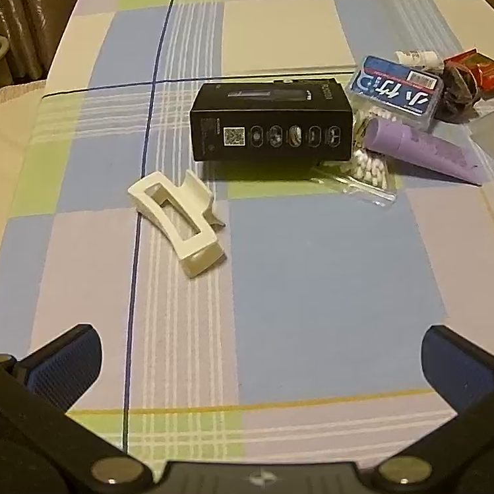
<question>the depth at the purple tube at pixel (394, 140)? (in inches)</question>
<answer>about 15.3 in</answer>
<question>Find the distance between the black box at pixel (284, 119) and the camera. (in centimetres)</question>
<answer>about 37.5 cm</answer>
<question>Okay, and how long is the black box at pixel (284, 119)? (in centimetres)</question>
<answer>about 12.6 cm</answer>
